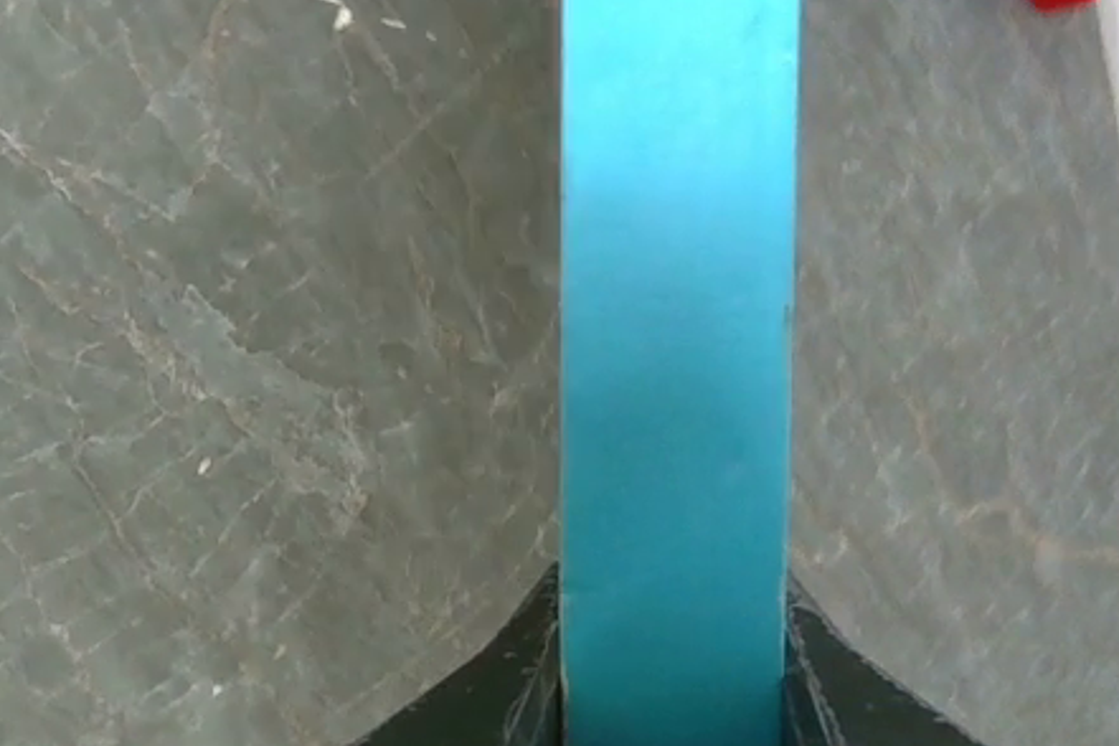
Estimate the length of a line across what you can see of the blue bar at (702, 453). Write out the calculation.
Real size ≈ 2.1 cm
Opposite edges: (563, 452), (787, 455)
Size in the image = √((787 - 563)² + (455 - 452)²) = 224 px
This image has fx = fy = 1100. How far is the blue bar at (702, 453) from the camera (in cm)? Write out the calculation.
Depth = focal length × real size / size in the image = 1100 × 2.1 / 224 = 10.3 cm
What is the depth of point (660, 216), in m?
0.103
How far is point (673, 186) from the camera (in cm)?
10.2
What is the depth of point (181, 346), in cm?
35.1
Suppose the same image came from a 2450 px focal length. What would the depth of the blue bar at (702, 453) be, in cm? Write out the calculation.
Depth = focal length × real size / size in the image = 2450 × 2.1 / 224 = 23.0 cm
